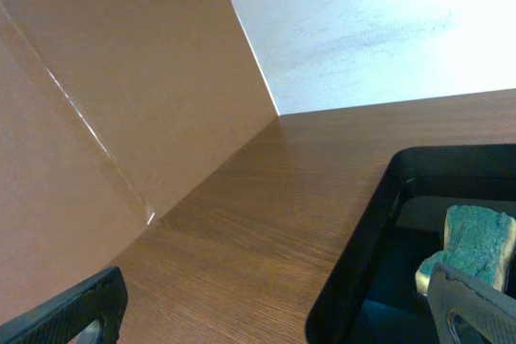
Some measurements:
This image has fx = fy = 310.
Fingertips to the sponge at [470, 243]: how far?
1. 13.2 centimetres
2. 21.8 centimetres
3. 59.9 centimetres
4. 36.1 centimetres
Answer: 2
